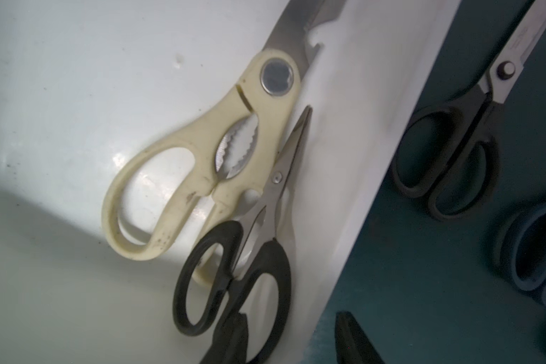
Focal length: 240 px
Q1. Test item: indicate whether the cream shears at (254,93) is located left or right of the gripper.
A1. left

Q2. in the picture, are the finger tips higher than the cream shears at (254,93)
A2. no

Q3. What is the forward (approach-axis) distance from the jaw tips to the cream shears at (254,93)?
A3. 60 mm

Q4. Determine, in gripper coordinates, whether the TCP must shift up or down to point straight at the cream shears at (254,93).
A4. up

